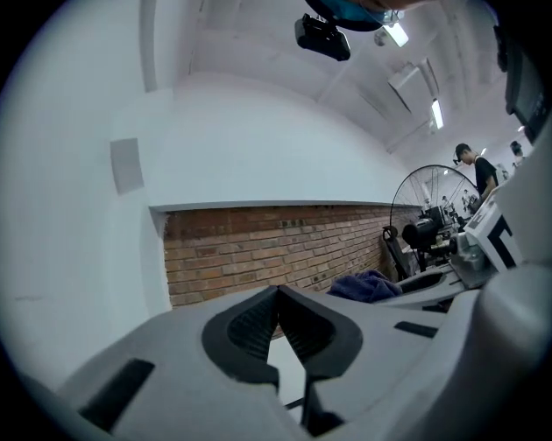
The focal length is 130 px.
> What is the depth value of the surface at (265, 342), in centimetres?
8 cm
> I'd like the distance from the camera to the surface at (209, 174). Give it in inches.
25 in
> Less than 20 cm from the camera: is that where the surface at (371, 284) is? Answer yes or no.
yes
